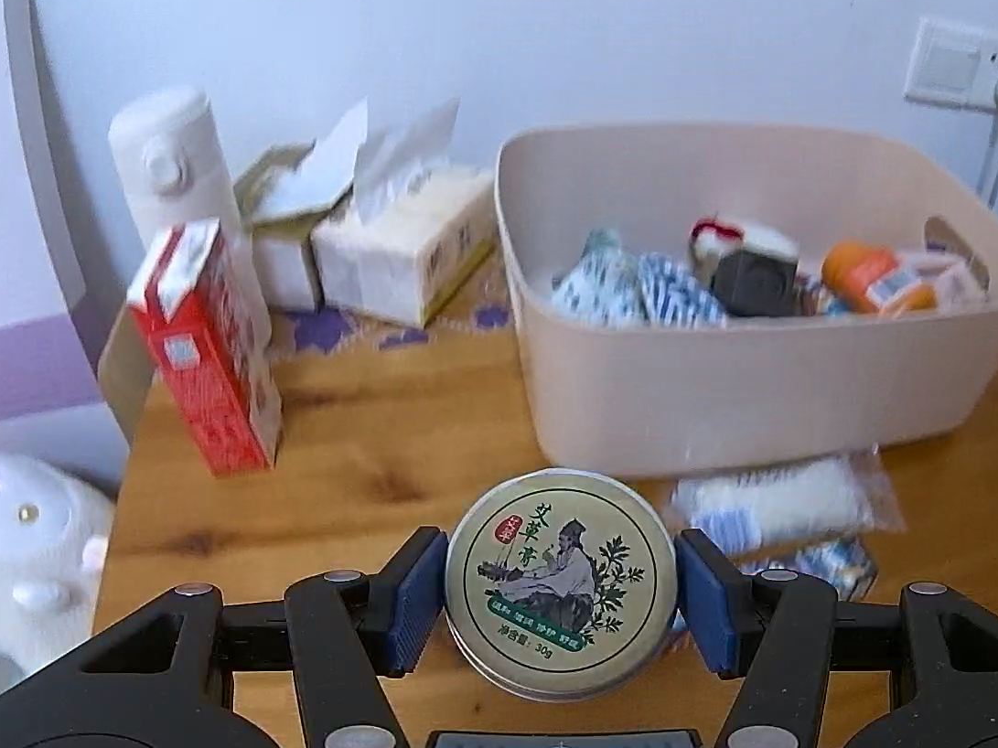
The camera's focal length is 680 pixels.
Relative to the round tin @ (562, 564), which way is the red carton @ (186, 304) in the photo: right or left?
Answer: left
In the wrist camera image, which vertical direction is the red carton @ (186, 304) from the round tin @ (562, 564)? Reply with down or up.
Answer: up
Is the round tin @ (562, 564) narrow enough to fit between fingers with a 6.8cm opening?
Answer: yes
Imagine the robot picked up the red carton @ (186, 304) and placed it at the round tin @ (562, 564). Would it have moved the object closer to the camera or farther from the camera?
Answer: closer
